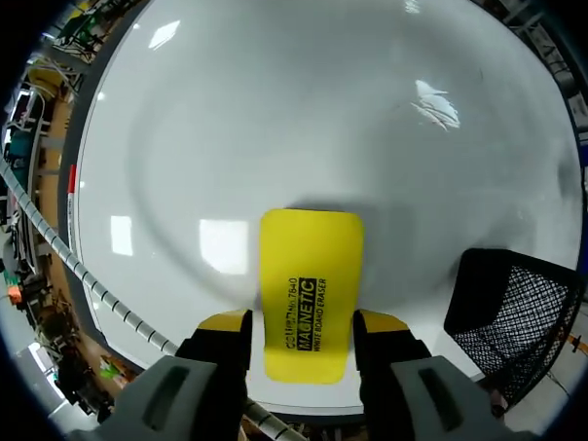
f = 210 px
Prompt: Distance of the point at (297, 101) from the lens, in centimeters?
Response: 11.6

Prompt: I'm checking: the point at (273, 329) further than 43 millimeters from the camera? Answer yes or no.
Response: yes

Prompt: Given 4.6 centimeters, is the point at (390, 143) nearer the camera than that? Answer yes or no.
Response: no

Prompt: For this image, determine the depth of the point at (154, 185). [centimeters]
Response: 12.8

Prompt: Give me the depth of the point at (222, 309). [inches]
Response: 5.1

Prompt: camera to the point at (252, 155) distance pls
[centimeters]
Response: 12.0

